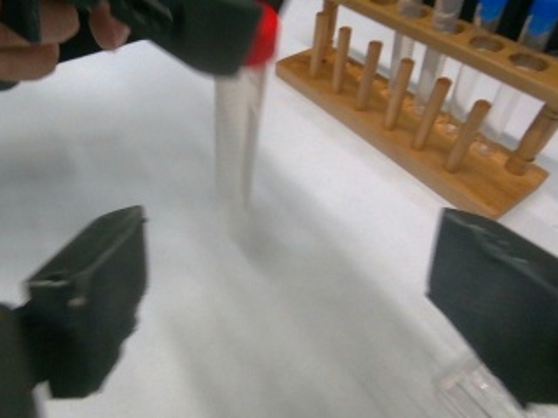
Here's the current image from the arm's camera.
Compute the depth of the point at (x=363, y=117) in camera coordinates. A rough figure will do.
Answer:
13 inches
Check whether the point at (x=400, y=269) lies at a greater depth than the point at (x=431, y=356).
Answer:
yep
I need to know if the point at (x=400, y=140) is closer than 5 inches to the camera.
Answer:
nope
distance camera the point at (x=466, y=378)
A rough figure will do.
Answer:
8 inches
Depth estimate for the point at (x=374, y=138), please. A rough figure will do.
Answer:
12 inches
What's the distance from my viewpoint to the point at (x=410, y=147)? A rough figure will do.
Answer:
12 inches
